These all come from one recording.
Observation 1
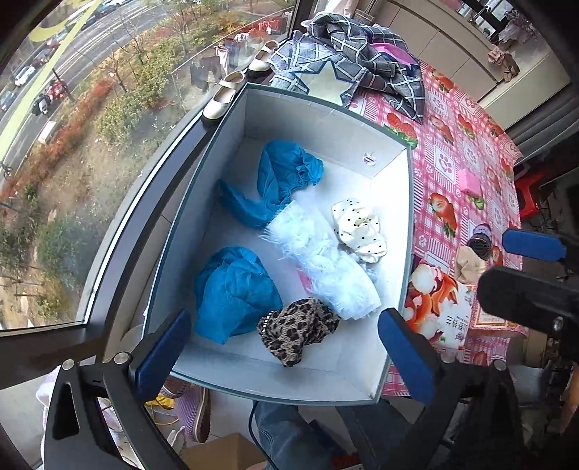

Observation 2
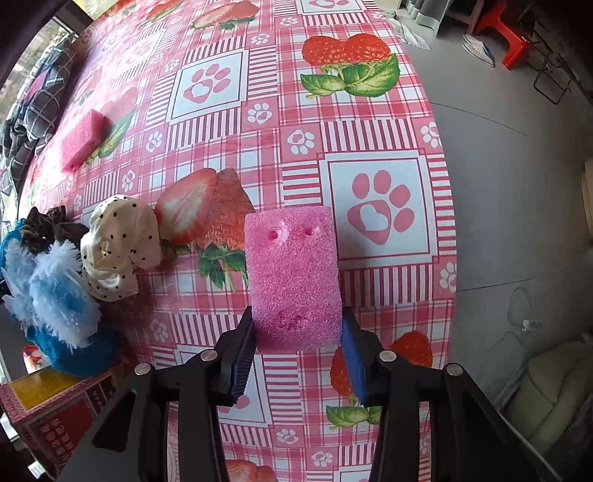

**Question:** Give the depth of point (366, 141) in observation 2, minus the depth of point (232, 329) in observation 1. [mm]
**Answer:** -54

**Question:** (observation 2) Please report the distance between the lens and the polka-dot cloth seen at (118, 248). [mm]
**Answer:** 108

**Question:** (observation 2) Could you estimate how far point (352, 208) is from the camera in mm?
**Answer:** 138

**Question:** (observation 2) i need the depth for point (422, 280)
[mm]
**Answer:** 136

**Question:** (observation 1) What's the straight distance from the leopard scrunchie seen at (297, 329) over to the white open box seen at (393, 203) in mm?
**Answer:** 172

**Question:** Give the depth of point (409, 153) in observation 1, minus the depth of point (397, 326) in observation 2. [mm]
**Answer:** 76

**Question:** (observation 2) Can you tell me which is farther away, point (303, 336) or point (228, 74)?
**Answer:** point (228, 74)

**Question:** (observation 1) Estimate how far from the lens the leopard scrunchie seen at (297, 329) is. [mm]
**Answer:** 181

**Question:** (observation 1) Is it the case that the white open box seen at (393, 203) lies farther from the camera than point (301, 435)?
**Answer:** no

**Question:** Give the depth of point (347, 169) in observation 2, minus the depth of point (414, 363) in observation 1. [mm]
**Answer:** 74

